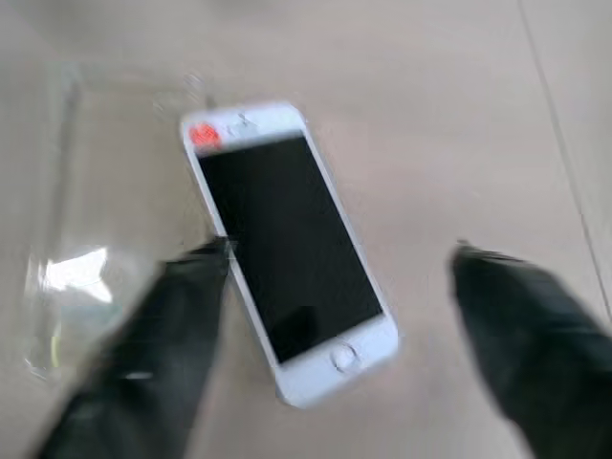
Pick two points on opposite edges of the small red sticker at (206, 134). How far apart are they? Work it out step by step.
Actual span ≈ 1.2 cm
Endpoints: (189, 134), (219, 135)
Span in the image = sqrt((219 - 189)^2 + (135 - 134)^2) = 30 px
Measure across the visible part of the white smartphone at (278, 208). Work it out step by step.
Actual span ≈ 11.8 cm
Endpoints: (240, 107), (346, 383)
Span in the image = sqrt((346 - 240)^2 + (383 - 107)^2) = 296 px
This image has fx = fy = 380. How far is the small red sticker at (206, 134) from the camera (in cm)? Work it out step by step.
Distance from the camera = focal length * actual span / span in the image = 380 * 1.2 / 30 = 15.2 cm
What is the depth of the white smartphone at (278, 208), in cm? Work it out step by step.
Distance from the camera = focal length * actual span / span in the image = 380 * 11.8 / 296 = 15.1 cm
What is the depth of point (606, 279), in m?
0.185
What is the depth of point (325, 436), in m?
0.127
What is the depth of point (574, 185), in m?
0.202
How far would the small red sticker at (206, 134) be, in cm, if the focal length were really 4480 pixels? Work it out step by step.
Distance from the camera = focal length * actual span / span in the image = 4480 * 1.2 / 30 = 179.2 cm
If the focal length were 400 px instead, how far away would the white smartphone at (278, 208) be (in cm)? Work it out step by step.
Distance from the camera = focal length * actual span / span in the image = 400 * 11.8 / 296 = 15.9 cm
